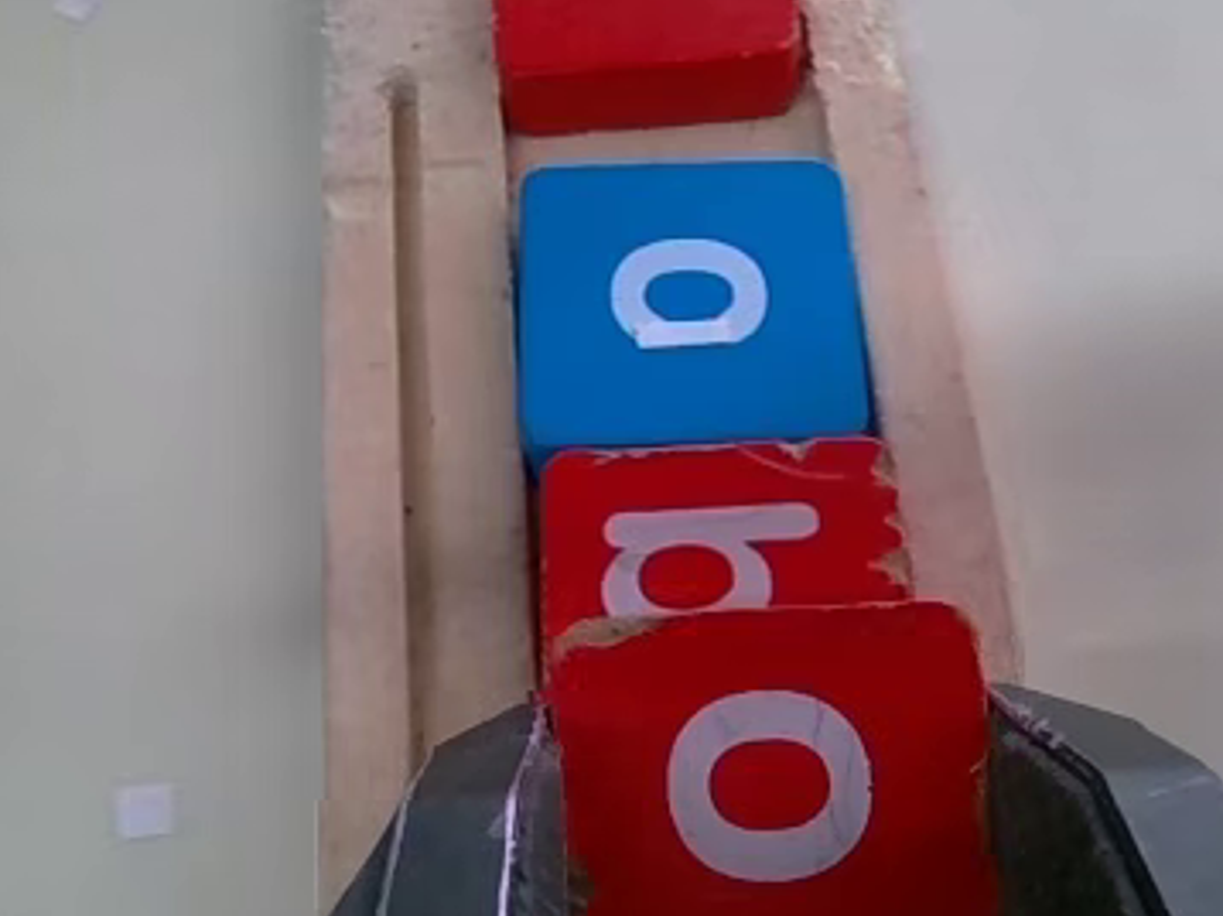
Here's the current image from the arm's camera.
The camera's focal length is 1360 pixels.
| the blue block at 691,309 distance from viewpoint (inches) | 5.0 |
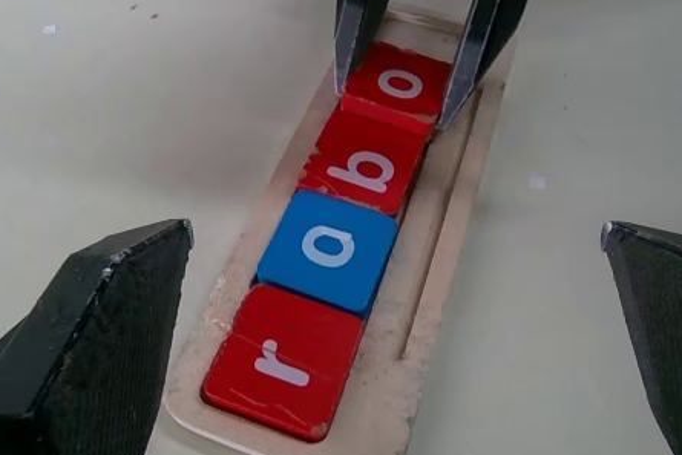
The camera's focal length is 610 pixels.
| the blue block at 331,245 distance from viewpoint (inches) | 6.6 |
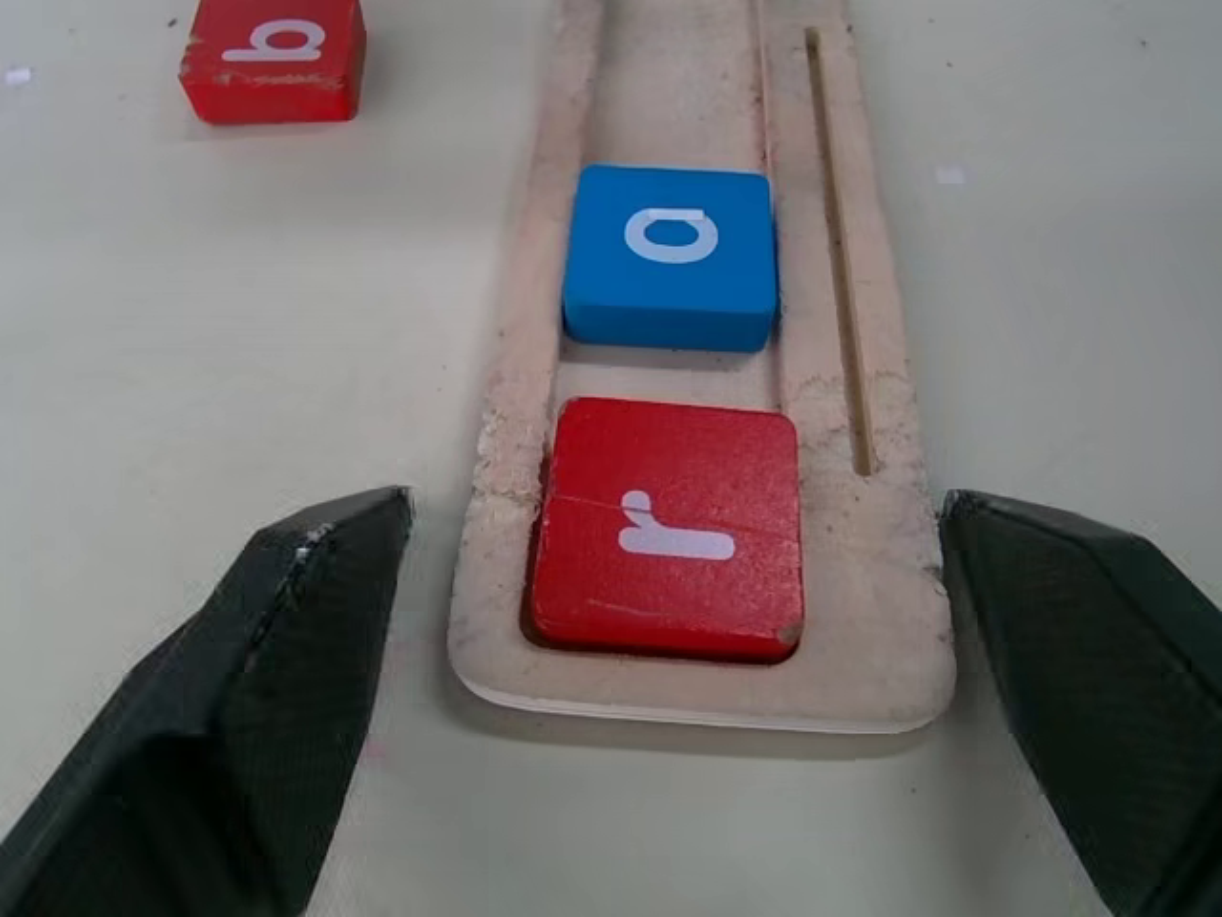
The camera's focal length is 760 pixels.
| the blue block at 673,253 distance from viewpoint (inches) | 4.3 |
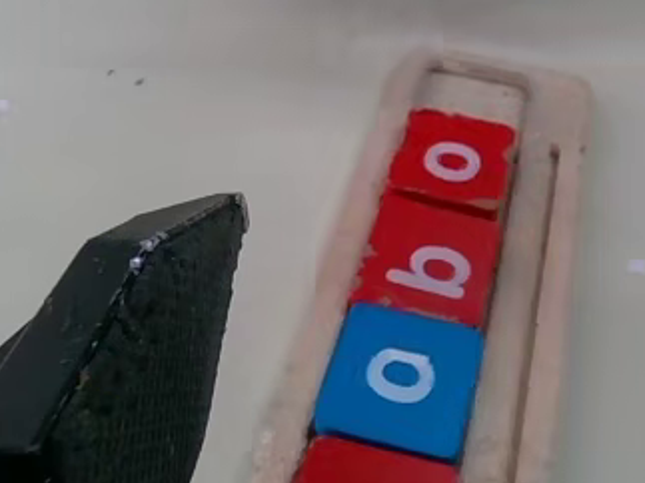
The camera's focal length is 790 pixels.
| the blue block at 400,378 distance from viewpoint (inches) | 6.8 |
